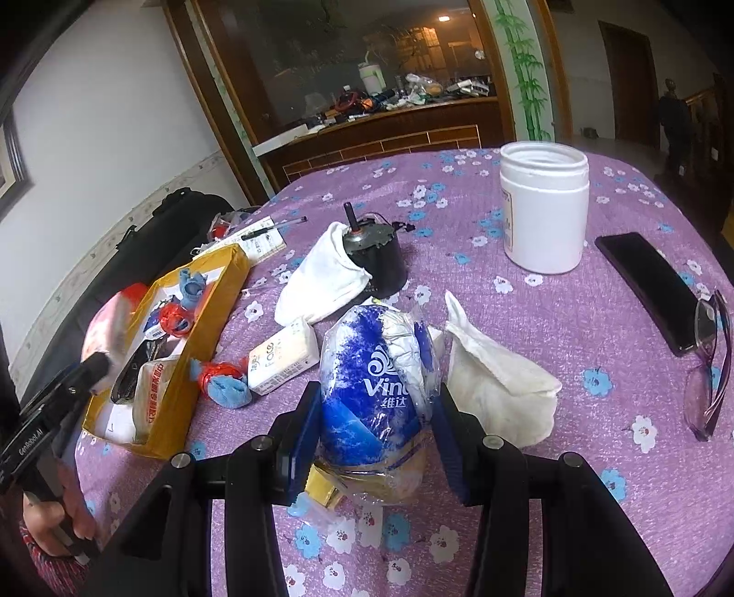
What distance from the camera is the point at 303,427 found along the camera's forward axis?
85 mm

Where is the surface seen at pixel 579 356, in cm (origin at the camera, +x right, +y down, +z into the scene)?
(14.6, 2.9, 16.2)

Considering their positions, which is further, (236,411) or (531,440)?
(236,411)

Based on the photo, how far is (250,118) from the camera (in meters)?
1.125

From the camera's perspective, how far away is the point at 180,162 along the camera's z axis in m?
1.233

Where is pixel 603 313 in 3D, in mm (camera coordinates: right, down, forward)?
(188, -2, 176)

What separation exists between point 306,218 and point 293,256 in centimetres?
12.0

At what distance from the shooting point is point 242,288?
0.369m

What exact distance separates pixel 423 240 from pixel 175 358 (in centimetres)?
32.2

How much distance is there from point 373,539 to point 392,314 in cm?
12.2

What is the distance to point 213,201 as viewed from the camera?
4.186ft

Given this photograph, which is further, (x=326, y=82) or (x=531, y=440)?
(x=326, y=82)

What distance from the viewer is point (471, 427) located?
8.5cm

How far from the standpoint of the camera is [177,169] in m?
1.226

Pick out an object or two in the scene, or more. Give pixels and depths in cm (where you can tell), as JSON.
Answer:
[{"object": "rumpled cream cloth", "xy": [496, 381], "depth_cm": 14.7}, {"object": "small white tissue packet", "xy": [282, 361], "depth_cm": 21.4}, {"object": "limp white sock", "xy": [321, 276], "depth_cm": 25.1}, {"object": "dark metal motor", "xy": [374, 257], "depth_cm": 24.1}, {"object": "purple flowered tablecloth", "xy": [574, 331], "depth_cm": 17.6}, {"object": "flat black phone", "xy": [647, 285]}]

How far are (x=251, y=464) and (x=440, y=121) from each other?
1179 millimetres

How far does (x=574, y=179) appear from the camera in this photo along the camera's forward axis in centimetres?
15.6

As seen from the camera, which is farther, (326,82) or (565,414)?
(326,82)
